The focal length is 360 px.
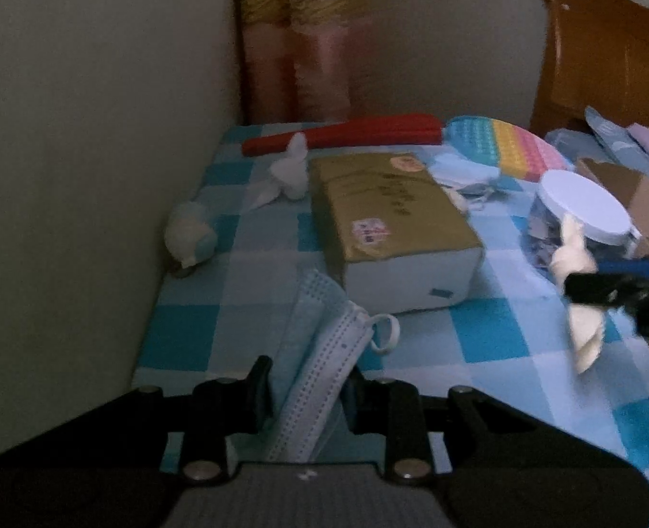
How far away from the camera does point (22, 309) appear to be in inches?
4.21

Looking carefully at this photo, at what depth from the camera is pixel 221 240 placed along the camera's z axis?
300 millimetres

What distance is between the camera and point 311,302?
135mm

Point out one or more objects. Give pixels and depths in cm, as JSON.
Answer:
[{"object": "checked tablecloth", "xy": [479, 337], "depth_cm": 22.6}, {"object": "folded blue face mask", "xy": [321, 356], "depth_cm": 12.3}]

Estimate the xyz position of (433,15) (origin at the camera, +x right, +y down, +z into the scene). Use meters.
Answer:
(0.352, -0.786, 0.890)

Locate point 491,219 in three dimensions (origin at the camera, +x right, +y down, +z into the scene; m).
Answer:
(0.167, -0.045, 0.329)

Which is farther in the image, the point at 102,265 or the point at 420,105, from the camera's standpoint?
the point at 420,105

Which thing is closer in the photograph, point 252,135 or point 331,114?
point 252,135

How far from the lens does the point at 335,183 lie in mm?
252

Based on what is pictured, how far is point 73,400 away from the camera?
0.135m

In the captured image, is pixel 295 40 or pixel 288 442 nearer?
pixel 288 442

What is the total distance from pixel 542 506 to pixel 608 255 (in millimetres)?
284

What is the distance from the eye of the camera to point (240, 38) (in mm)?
546

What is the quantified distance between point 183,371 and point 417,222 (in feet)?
0.573

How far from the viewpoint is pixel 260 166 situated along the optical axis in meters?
0.398

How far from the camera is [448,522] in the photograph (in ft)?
0.138

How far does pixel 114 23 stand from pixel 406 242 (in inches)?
9.07

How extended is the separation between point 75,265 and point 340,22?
494 mm
